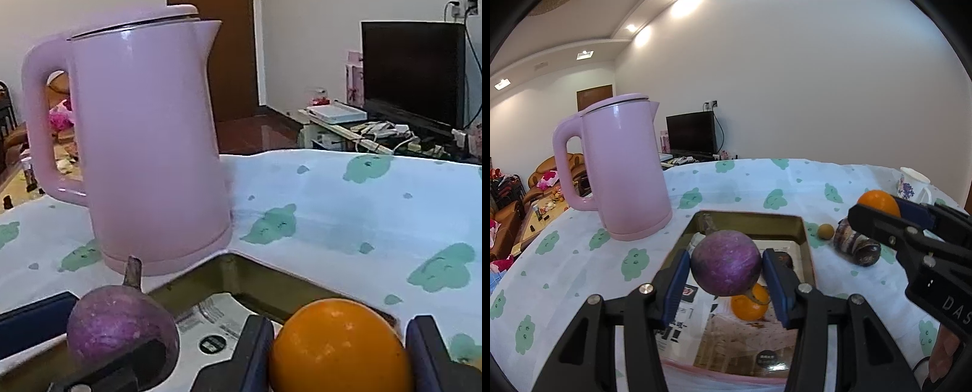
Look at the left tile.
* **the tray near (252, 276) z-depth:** 0.316 m.
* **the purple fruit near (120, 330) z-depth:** 0.168 m.
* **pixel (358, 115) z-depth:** 2.241 m.
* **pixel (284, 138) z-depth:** 3.673 m.
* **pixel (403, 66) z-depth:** 1.895 m.
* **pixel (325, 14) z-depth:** 2.867 m.
